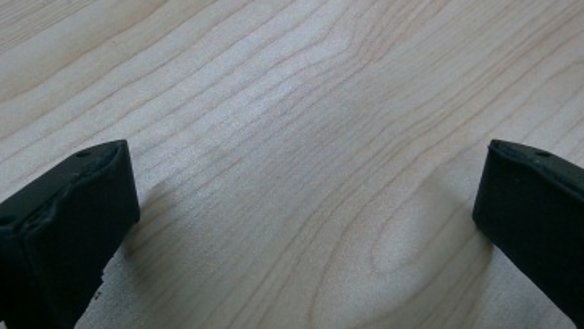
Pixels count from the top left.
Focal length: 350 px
**Estimate how far from the lens the spot at <362, 240> is.**
3.7 inches

**Please report the distance between the lens and the spot at <287, 189>.**
3.9 inches

**The spot at <301, 73> vs the spot at <145, 313>: is the first one nearer the camera? Reply YES or NO.**
NO

**need distance the spot at <78, 37> to the spot at <202, 126>**
2.2 inches

**Range to the spot at <78, 37>?**
4.5 inches

**What depth would a depth sensor at the camera report for the spot at <468, 321>?**
3.5 inches

**the depth at the spot at <202, 126>?**
4.1 inches

